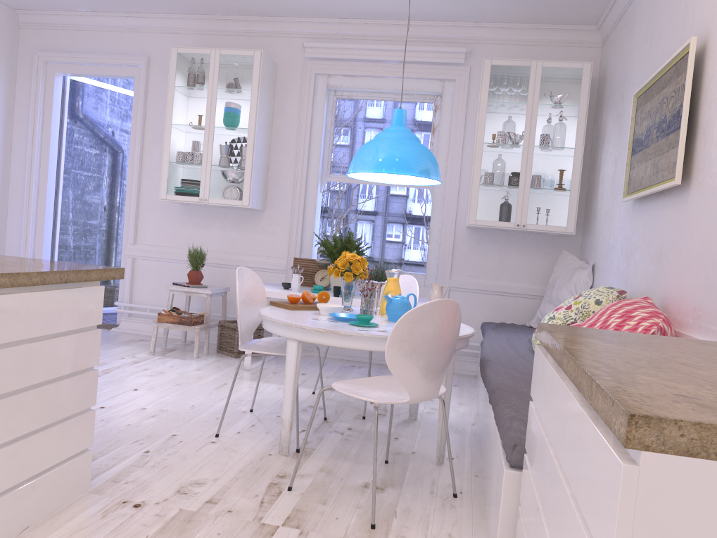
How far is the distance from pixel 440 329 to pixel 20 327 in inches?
56.5

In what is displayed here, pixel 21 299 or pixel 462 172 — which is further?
pixel 462 172

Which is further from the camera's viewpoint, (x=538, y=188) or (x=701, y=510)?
(x=538, y=188)

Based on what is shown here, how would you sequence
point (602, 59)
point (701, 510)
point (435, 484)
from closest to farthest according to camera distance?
point (701, 510) → point (435, 484) → point (602, 59)

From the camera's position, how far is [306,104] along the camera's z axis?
551cm

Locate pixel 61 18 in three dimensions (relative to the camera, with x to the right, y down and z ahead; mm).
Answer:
(-2800, -2359, 5884)

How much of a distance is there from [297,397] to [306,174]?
9.58 feet

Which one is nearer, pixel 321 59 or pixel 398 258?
pixel 321 59

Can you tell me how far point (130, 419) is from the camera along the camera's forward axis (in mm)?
3263

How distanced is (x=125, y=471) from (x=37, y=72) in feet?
15.8

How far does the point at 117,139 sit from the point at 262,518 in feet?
18.0

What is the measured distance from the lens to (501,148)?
15.9 feet

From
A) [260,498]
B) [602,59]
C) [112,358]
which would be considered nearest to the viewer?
[260,498]

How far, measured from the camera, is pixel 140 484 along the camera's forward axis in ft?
8.09

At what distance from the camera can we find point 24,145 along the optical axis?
6.01 metres

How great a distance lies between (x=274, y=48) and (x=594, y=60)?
2.73 m

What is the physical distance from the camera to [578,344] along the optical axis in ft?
4.57

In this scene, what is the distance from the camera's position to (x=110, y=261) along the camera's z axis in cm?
677

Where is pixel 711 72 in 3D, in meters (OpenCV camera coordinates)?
(1.45, -0.81, 2.57)

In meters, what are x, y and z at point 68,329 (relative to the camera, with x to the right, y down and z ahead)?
(-1.01, 0.21, 2.17)

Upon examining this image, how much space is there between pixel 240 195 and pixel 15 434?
3466 millimetres

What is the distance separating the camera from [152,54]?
5759 millimetres

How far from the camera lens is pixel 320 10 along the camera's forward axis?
523cm
